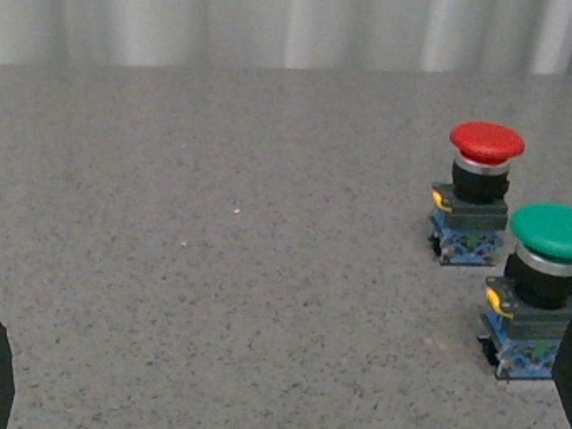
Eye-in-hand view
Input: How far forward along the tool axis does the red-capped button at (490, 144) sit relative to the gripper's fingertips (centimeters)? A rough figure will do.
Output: 24
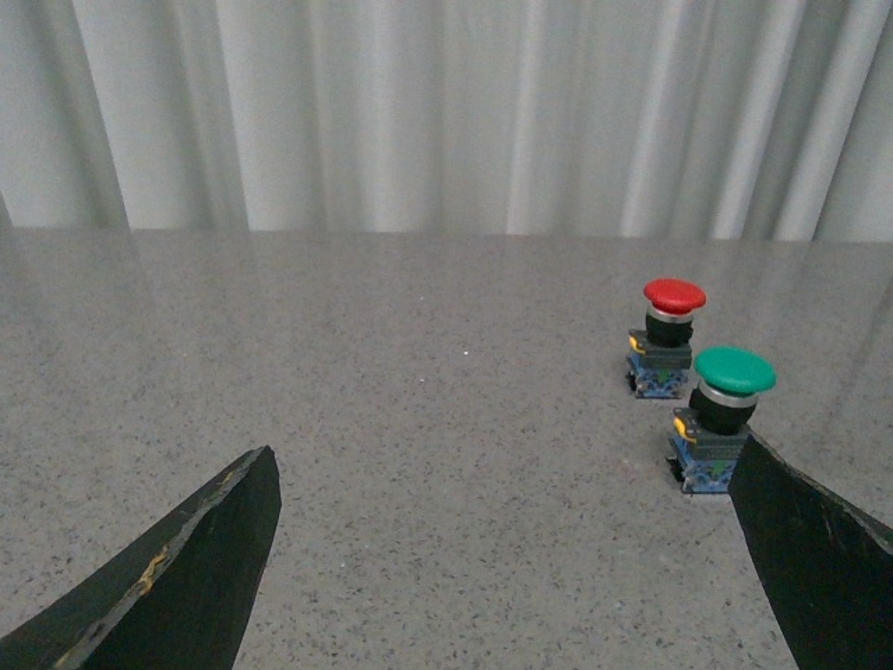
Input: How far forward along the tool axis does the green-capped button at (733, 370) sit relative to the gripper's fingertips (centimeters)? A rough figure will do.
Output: 15
